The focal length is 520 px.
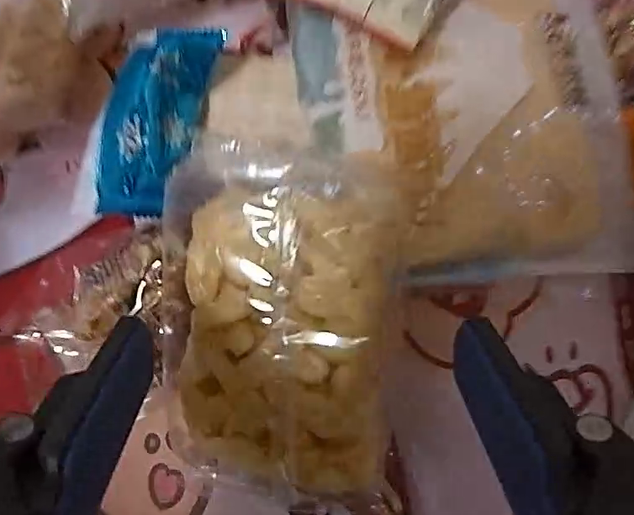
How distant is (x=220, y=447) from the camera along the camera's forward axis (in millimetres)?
142

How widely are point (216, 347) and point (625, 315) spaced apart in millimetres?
147

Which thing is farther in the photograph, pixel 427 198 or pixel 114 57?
pixel 114 57

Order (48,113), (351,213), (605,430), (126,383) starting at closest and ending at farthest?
(605,430) → (126,383) → (351,213) → (48,113)

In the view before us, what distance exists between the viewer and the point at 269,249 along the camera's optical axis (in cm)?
13.1

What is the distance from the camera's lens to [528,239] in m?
0.159

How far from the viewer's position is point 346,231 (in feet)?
0.428

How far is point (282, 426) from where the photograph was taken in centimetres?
13.7

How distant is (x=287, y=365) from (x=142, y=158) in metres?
0.086

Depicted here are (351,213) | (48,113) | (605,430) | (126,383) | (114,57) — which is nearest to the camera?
(605,430)

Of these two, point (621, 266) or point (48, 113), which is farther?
point (48, 113)

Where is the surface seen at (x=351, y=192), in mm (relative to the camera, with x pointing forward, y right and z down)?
(139, 9, -18)

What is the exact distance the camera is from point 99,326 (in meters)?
0.154

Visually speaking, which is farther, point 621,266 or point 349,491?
point 621,266

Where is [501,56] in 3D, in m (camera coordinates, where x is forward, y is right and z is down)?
(0.156, 0.063, -0.066)

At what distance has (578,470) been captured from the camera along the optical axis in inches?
2.80

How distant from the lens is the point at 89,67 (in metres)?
0.210

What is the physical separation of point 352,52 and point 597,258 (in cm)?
11.4

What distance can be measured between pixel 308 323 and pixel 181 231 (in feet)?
0.149

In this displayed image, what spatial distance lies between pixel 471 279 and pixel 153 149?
116 millimetres

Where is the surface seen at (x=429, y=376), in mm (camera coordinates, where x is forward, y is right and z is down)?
(170, 38, 41)

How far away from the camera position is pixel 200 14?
21.9 centimetres

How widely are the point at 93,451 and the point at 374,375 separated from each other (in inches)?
3.03
